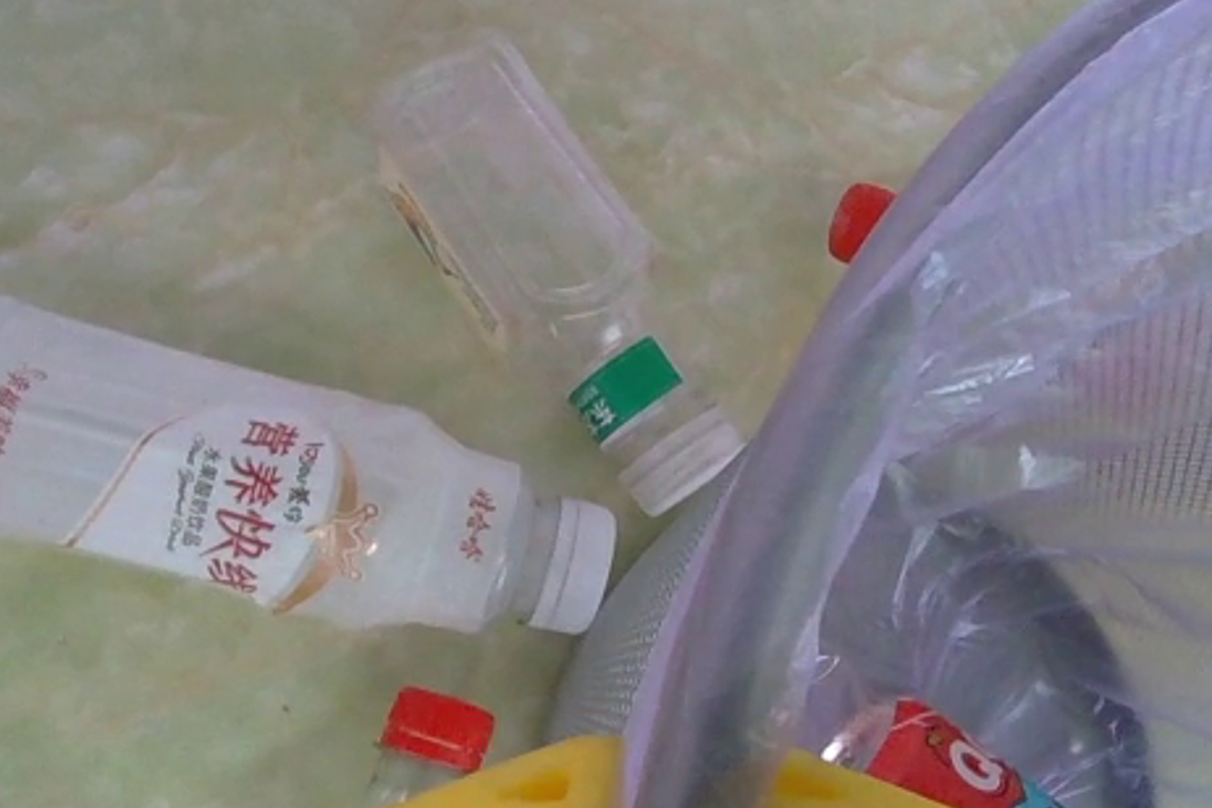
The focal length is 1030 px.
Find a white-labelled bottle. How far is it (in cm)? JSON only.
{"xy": [17, 421], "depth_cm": 26.7}
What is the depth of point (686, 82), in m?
0.417
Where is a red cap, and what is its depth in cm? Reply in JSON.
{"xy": [431, 727], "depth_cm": 29.0}
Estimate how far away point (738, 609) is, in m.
0.078
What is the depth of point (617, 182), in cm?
39.7
